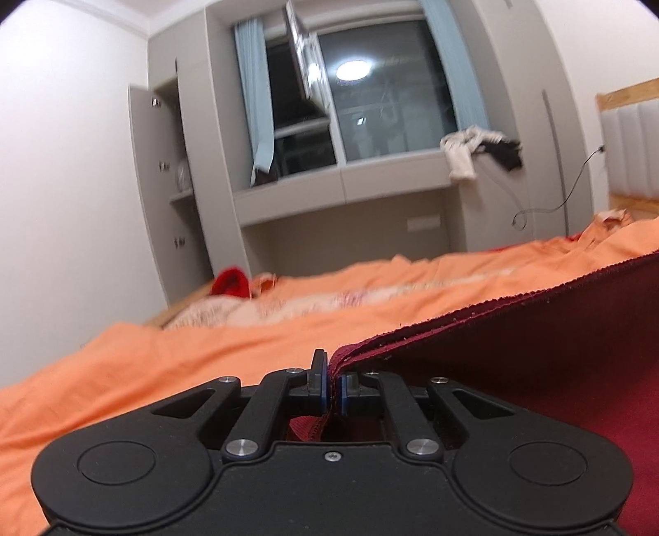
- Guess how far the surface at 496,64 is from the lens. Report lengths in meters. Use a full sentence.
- The surface at 496,64 lies at roughly 1.38 m from the camera.
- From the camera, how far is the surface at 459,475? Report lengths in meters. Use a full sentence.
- In this image, the depth of the surface at 459,475 is roughly 0.05 m.
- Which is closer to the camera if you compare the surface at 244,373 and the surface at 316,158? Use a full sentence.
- Out of the surface at 244,373 and the surface at 316,158, closest to the camera is the surface at 244,373.
